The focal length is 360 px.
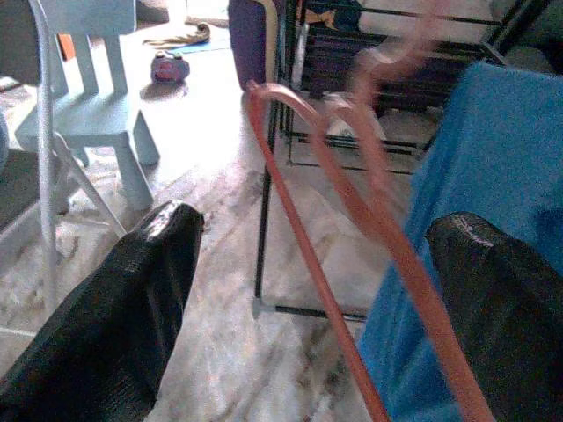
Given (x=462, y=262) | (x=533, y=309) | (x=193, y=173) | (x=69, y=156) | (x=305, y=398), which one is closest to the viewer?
(x=533, y=309)

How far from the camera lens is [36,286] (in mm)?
889

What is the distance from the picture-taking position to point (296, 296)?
0.92 m

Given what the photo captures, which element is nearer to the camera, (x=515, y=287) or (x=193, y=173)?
(x=515, y=287)

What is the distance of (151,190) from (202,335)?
530mm

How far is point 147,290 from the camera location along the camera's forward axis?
0.07 metres

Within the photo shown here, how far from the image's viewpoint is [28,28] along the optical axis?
53.4 centimetres

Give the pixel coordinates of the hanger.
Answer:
(312,263)

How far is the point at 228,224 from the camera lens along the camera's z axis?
107.4cm

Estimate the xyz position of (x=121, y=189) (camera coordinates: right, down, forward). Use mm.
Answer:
(-517, -56, 1126)

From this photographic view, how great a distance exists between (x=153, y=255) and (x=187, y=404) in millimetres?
796

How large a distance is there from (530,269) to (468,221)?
0.02 m

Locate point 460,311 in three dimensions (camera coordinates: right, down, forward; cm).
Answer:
(4.2, 2.5, 8.5)

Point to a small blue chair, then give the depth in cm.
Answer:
(98, 79), 106.6 cm

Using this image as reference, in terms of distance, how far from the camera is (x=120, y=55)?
101.8 centimetres

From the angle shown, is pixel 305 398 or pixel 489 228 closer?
pixel 489 228

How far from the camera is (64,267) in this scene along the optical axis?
0.93 metres

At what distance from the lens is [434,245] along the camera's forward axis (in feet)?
0.33

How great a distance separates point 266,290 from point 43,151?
22.98 inches
